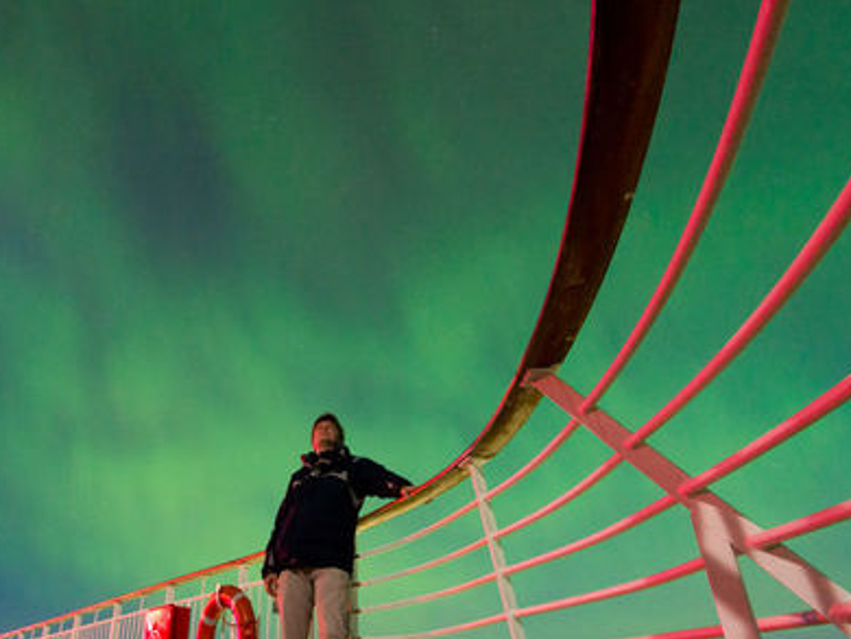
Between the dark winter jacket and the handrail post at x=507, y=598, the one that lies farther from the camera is the dark winter jacket.
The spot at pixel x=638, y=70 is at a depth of 1.40 m.
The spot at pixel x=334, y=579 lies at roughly 3.25 m from the camera.
